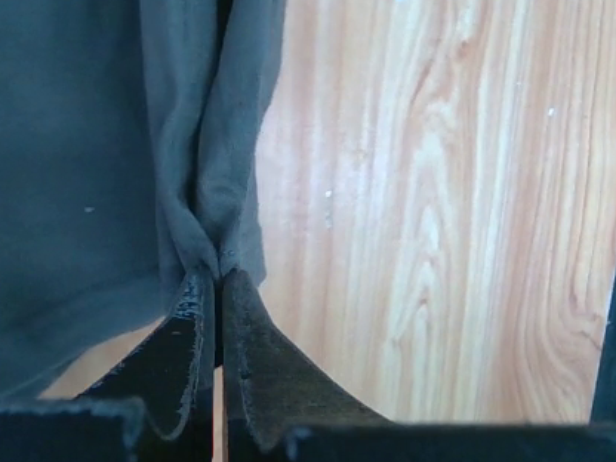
Measure the straight-line distance from the spot at pixel <461, 242> to the spot at pixel <523, 17>. In mm, please.
~78 millimeters
Let me know whether the spot at pixel <523, 17> is farther from the camera than 420 millimeters.
no
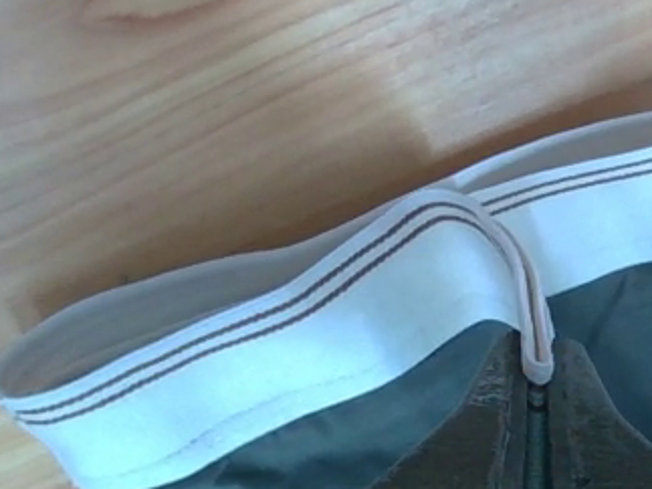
Measure the straight-line distance from the spot at pixel <376, 33> to the spot at pixel <426, 23>. In mm, please.
~9 millimeters
Let me know whether the spot at pixel <544, 219> is farther from the camera than 120 millimeters.
yes
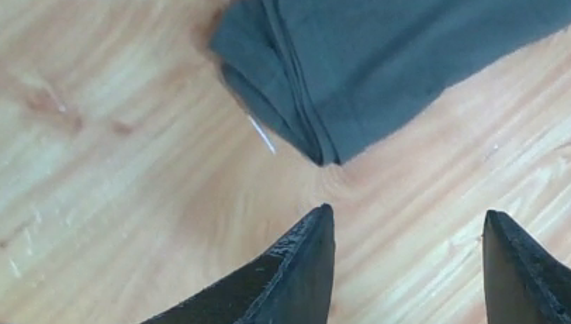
Measure the straight-line distance from the spot at pixel <388, 285> to the spot at pixel <100, 282>. In mm, please.
~151 millimeters
Let me know whether the spot at pixel <123, 296> is farther from the camera than 200 millimeters.
yes
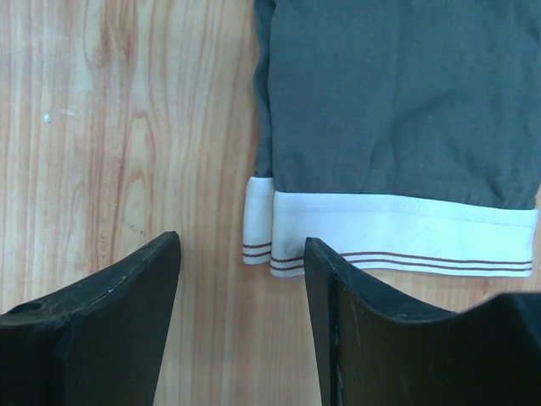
Measure the straight-line distance from the spot at pixel <464, 185> to the spot at pixel <473, 282>. In mm, please.
~59 millimeters
Let me know whether the spot at pixel <344, 72> is farther from the camera than 300 millimeters.
no
